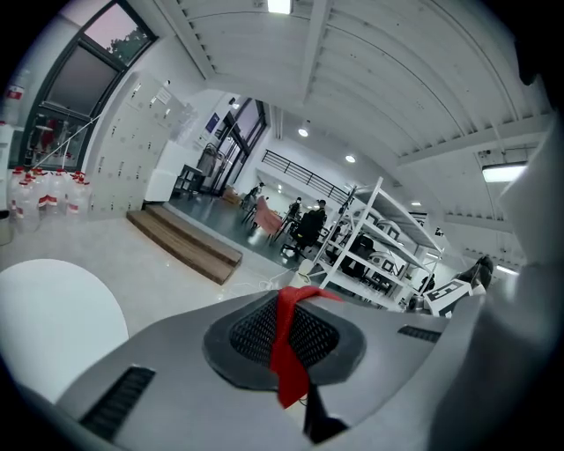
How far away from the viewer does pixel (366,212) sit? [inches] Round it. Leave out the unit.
51
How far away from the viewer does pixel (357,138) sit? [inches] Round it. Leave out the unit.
65
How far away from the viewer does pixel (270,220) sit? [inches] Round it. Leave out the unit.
104
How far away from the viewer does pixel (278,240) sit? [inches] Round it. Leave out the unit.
136
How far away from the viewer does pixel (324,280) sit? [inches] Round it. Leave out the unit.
59
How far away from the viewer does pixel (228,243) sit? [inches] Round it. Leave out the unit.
77
